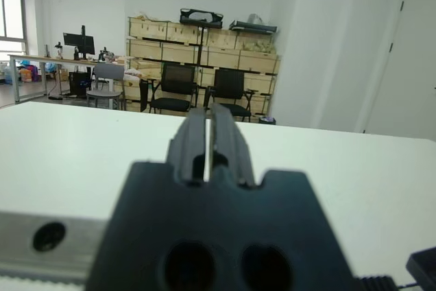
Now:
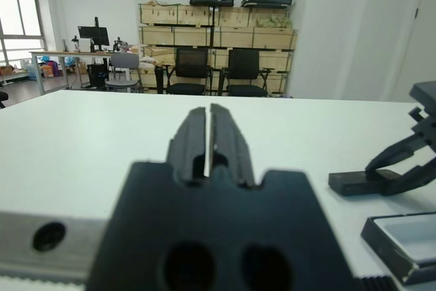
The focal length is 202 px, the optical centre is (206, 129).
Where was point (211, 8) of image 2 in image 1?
[200, 28]
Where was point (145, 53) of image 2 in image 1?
[131, 66]
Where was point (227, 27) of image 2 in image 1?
[215, 47]
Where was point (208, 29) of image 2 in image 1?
[196, 47]
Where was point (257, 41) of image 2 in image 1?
[242, 63]
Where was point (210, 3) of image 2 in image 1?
[200, 24]
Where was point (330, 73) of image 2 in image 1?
[309, 99]
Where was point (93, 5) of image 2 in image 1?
[82, 13]
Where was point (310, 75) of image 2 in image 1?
[292, 99]
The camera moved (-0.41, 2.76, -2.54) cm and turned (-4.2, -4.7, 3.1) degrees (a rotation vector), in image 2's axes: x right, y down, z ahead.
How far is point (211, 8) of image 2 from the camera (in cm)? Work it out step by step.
Match in image 1: (200, 28)
Lens distortion: small
Without the rotation = (200, 28) rotated by (4.2, 4.7, -3.1) degrees = (211, 9)
Parallax in y = 9 - 8 = 1 px, too small to triangulate
Depth: about 276.7 cm
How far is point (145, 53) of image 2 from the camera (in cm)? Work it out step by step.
Match in image 1: (131, 66)
Lens distortion: small
Without the rotation = (131, 66) rotated by (4.2, 4.7, -3.1) degrees = (144, 55)
Parallax in y = 55 - 53 = 2 px, too small to triangulate
Depth: about 299.7 cm
